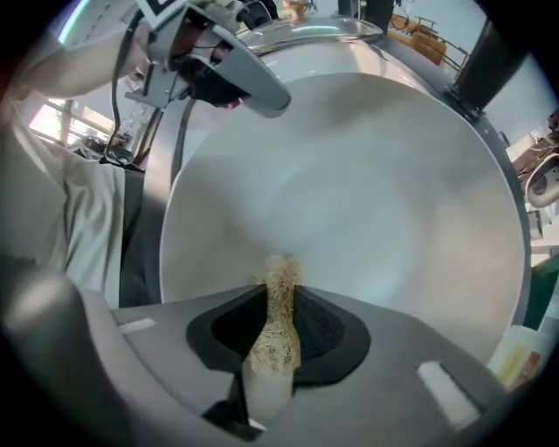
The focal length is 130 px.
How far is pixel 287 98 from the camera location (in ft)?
0.313
